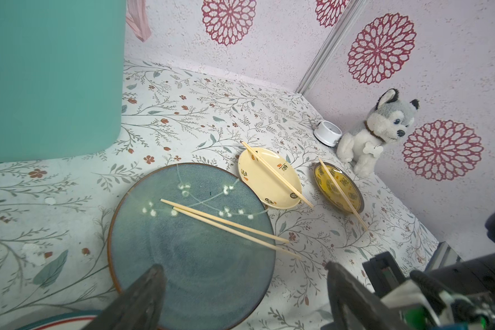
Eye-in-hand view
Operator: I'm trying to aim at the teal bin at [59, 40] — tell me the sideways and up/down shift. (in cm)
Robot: left: 17, up: 11
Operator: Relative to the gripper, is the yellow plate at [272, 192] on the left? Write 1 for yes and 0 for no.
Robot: 0
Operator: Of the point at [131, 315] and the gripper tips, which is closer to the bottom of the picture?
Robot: the point at [131, 315]
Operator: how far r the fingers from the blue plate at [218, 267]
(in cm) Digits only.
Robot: 16
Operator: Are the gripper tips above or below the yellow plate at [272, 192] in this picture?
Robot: below
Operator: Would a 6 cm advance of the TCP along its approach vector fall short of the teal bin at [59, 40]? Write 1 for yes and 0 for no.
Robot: 1
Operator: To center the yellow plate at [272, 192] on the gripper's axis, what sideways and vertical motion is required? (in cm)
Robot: right: 4, down: 12
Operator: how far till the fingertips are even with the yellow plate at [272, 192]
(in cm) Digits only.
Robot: 24
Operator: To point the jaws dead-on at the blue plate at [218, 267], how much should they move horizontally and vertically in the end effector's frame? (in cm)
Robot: left: 4, down: 13
